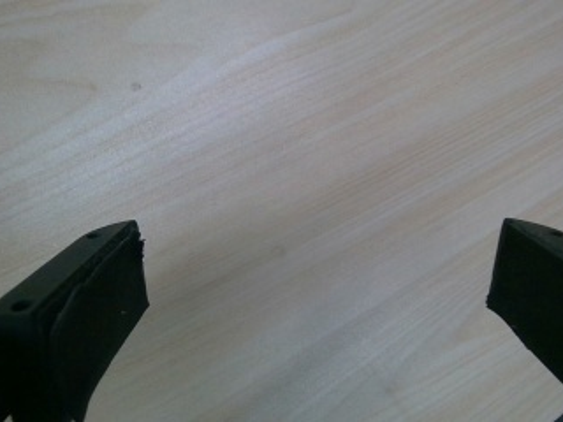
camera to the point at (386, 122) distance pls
Around 17.1cm.
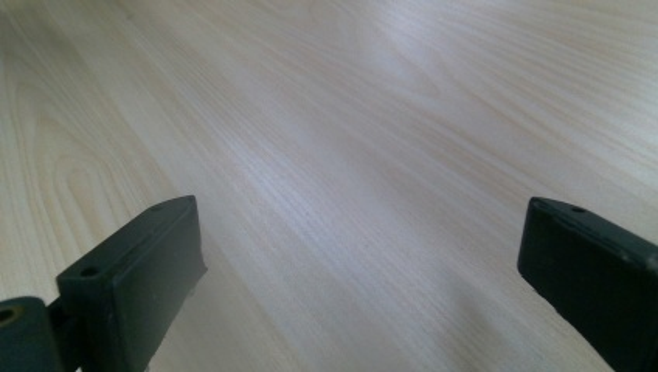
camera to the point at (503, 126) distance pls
Around 16.0cm.
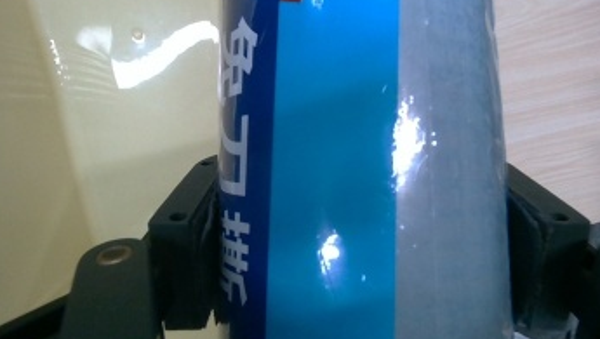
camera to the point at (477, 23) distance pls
Around 6.8cm.
